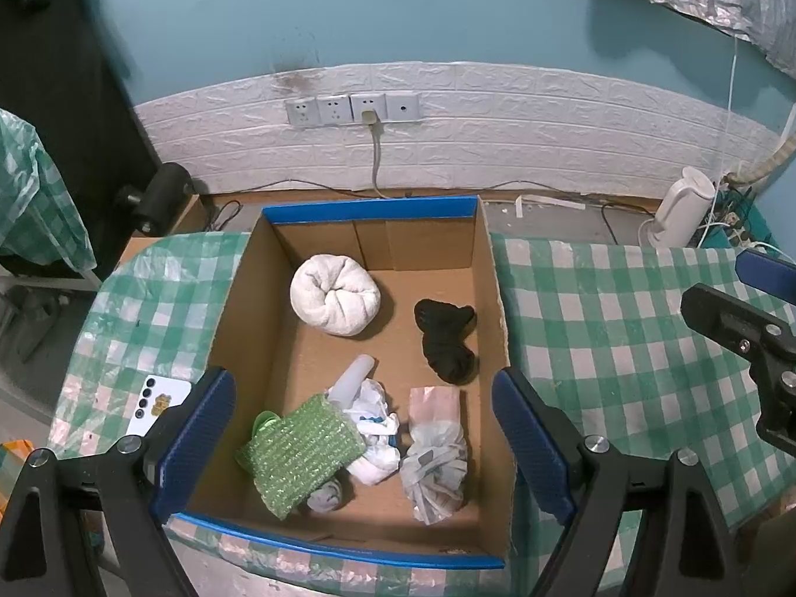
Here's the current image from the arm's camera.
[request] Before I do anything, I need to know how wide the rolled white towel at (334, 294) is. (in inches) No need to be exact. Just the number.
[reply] 3
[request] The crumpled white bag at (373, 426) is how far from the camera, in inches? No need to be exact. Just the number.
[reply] 11
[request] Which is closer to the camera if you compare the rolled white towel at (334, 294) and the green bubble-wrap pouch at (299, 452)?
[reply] green bubble-wrap pouch
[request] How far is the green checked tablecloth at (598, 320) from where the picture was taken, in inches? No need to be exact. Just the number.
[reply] 14
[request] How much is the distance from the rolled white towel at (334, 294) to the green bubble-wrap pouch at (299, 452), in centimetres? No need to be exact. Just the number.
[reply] 16
